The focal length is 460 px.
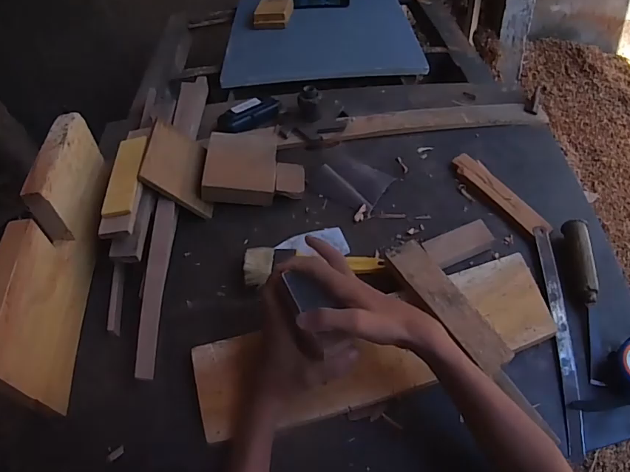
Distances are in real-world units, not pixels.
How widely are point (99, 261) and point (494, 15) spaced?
1302 mm

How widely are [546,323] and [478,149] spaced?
0.30 meters

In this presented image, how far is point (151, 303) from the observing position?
51.0cm

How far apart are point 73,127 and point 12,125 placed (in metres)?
0.92

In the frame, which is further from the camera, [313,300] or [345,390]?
[345,390]

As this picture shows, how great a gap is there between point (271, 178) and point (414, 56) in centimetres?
43.8

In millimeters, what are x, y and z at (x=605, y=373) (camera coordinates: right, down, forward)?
(339, 156, 433)

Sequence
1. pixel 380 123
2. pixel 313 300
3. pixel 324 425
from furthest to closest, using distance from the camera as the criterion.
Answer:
pixel 380 123
pixel 324 425
pixel 313 300

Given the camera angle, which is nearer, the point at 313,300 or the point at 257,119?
the point at 313,300

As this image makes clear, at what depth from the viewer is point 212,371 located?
46.8 cm

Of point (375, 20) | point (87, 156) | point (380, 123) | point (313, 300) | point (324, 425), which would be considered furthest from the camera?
point (375, 20)

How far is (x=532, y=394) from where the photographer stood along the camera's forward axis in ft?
1.46

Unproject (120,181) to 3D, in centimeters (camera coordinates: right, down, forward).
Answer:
(-24.8, -7.1, 54.3)

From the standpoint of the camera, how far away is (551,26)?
1.50 meters

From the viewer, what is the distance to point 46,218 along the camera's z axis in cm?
50.5

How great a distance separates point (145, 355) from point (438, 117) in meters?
0.56

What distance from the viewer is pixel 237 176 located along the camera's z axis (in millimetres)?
593

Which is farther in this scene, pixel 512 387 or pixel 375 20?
pixel 375 20

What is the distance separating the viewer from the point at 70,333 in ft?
1.66

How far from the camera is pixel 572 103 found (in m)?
1.50

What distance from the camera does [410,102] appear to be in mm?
748

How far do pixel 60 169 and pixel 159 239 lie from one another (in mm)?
161

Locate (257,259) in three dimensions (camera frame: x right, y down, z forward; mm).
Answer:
(-68, 28, 539)
